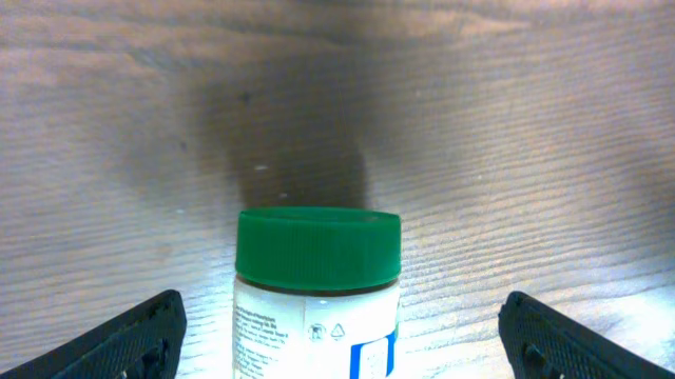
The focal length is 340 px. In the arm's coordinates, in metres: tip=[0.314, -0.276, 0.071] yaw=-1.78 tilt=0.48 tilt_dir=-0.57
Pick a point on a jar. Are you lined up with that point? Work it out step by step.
Jar: at (314, 319)
Spot straight below the gripper: (330, 297)
Error right in the picture ≈ -0.005 m
Error up in the picture ≈ -0.007 m
Picture right, in the arm's axes = (cos(yaw), sin(yaw)) = (cos(-1.78), sin(-1.78)) = (-0.208, -0.978)
Picture up, in the arm's axes = (-sin(yaw), cos(yaw)) = (0.978, -0.208)
Move = error right × picture right + error up × picture up = -0.005 × (-0.208, -0.978) + (-0.007) × (0.978, -0.208) = (-0.006, 0.006) m
New position = tip + move = (0.314, -0.276) + (-0.006, 0.006) = (0.308, -0.270) m
Distance to move = √((-0.006)² + 0.006²) = 0.008 m
Lined up (within 0.02 m)? 0.008 < 0.02, so yes
